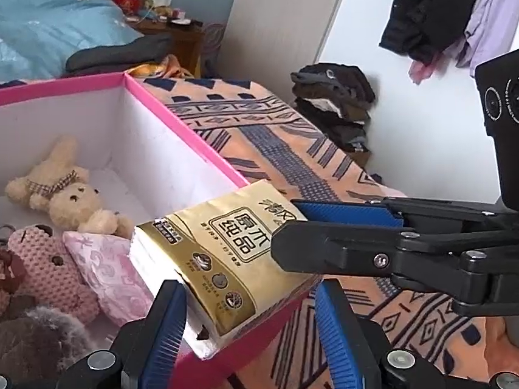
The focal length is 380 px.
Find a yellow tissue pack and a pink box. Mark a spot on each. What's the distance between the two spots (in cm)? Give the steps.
Yellow tissue pack: at (218, 261), depth ~ 13.1 cm
Pink box: at (166, 112), depth ~ 27.6 cm
Gap in the image plane ~ 10.1 cm
Depth gap = 27.6 - 13.1 = 14.5 cm
Distance = sqrt(gap in the image plane**2 + depth gap**2) = sqrt(10.1**2 + 14.5**2) = 17.7 cm
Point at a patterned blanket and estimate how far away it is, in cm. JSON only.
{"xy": [294, 155], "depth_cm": 50.7}
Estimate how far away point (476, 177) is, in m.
1.328
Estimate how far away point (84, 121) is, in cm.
30.2
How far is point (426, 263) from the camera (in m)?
0.108
